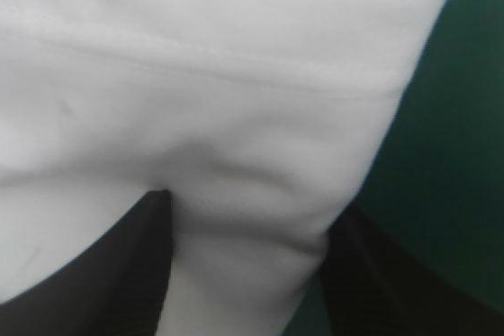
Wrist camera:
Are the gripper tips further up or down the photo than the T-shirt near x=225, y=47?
Down.
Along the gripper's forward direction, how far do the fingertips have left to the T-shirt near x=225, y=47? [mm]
12mm.
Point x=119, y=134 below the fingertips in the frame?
No.
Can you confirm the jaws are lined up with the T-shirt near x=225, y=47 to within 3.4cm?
No.
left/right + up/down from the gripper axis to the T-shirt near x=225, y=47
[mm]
6mm left, then 47mm up.
